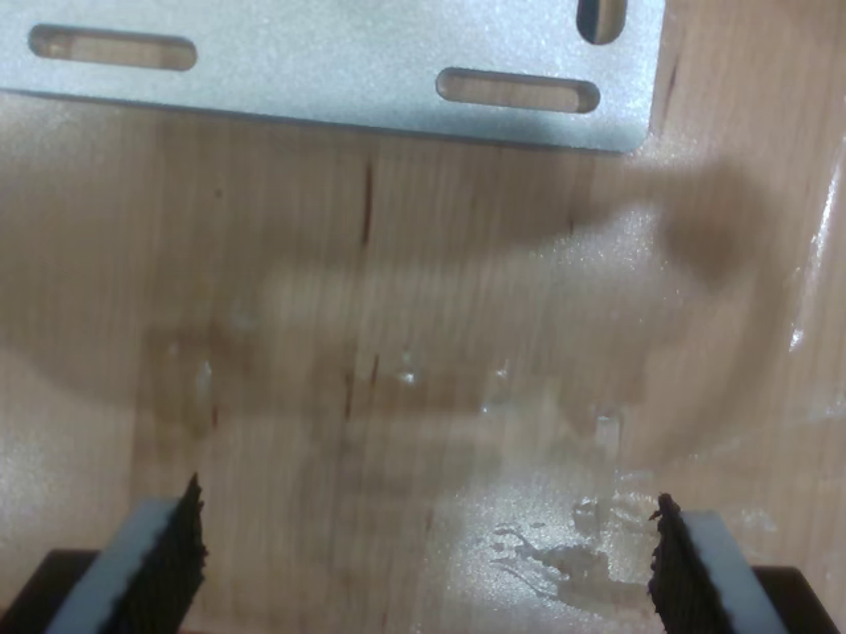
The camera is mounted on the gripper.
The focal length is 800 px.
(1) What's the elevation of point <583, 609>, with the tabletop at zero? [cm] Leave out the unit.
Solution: 0.0
